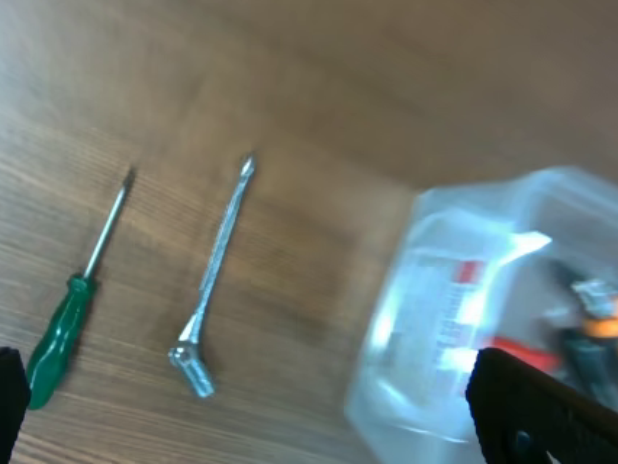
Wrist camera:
> Numbering the items starting from the image's left edge, which gets number 1, the screwdriver @ x=45, y=370 or the wrench @ x=184, y=355?
[a] the wrench [b] the screwdriver
b
> In a copy of this image mirrored top-to-bottom, is the wrench @ x=184, y=355 to the left or right of the screwdriver @ x=45, y=370?
[a] right [b] left
a
